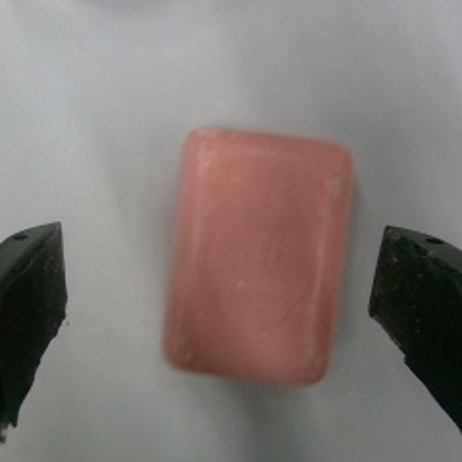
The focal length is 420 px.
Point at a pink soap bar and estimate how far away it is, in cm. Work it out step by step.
Pixel: (258, 280)
Opposite edges: (244, 378), (271, 133)
Span in pixels = √((271 - 244)² + (378 - 133)²) = 246 px
Physical span ≈ 7.5 cm
Distance = focal length · physical span / span in pixels = 420 · 7.5 / 246 = 12.8 cm
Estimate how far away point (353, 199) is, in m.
0.153
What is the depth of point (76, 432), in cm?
15.8
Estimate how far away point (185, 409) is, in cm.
15.7
